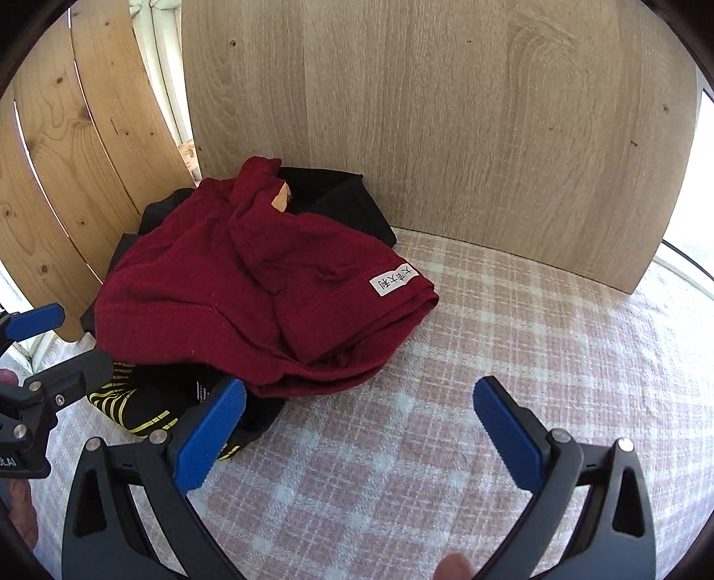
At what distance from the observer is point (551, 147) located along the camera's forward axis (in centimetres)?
15.2

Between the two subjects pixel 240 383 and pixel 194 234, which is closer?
pixel 240 383

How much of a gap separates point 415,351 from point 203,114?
0.330m

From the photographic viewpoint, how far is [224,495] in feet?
0.388

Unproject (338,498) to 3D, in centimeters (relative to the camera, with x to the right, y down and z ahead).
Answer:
(-1.1, 11.0, 12.2)

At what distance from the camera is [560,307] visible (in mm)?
191

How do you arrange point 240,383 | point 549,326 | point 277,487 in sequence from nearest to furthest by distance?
point 240,383 → point 277,487 → point 549,326

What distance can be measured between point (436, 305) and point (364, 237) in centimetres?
7.3

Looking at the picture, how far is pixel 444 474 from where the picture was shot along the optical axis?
12.7 centimetres

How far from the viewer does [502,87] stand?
13.7cm

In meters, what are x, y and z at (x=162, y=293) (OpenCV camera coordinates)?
(-0.103, -0.002, 0.119)

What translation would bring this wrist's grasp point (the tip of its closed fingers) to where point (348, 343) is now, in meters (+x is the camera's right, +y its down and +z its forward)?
(-0.007, -0.010, 0.030)

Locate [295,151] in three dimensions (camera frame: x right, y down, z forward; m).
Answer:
(-0.061, -0.142, 0.236)

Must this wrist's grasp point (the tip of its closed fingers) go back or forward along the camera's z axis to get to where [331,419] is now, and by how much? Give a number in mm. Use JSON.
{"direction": "forward", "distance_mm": 23}

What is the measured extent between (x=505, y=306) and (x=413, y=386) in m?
0.100

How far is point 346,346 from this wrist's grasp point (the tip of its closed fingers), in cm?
3.2

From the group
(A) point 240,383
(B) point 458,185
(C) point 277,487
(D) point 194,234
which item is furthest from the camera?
(B) point 458,185

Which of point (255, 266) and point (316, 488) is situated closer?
point (316, 488)

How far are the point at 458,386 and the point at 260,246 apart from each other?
153 millimetres

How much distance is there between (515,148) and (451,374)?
7.04 inches

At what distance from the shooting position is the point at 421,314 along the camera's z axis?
0.178 metres

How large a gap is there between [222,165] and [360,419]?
304 millimetres

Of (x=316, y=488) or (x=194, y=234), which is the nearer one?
(x=316, y=488)

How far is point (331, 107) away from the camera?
195 mm

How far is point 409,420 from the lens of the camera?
14.9cm

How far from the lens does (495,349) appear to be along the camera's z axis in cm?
17.4

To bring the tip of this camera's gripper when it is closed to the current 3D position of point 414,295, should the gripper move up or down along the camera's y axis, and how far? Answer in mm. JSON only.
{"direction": "up", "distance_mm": 38}
